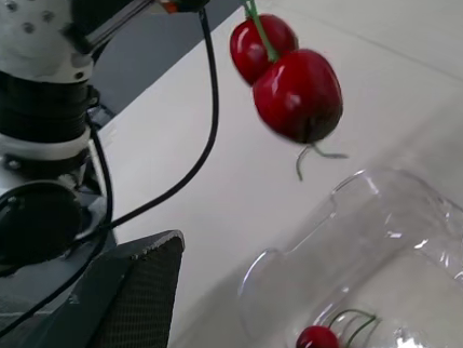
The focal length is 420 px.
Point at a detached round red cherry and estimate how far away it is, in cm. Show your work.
Position in the image: (297, 95)
Edge pixels: (271, 66), (333, 129)
Span in pixels = sqrt((333 - 271)^2 + (129 - 66)^2) = 88 px
Actual span: about 3.0 cm
Depth = focal length * actual span / span in pixels = 420 * 3.0 / 88 = 14.3 cm
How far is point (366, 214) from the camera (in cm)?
35.9
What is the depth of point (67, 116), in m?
0.265
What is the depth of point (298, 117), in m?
0.139
